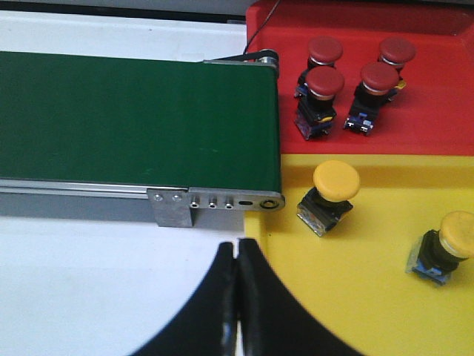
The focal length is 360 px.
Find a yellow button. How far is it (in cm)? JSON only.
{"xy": [336, 179], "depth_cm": 29.4}
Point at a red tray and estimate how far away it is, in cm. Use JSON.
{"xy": [428, 120], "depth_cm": 43.5}
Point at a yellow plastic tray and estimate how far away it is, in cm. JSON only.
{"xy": [346, 274], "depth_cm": 32.9}
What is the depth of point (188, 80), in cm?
36.1
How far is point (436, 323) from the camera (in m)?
0.31
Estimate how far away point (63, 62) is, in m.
0.37
